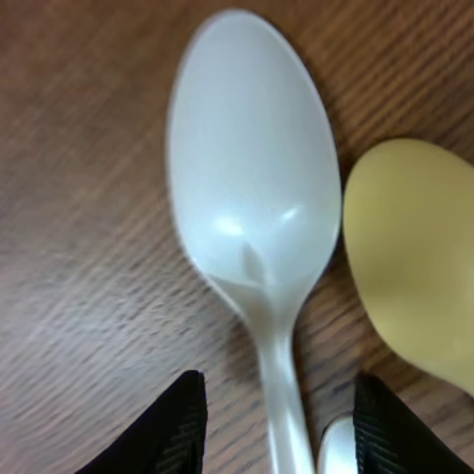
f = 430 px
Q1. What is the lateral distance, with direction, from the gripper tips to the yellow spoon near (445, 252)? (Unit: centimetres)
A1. Right 3.0 centimetres

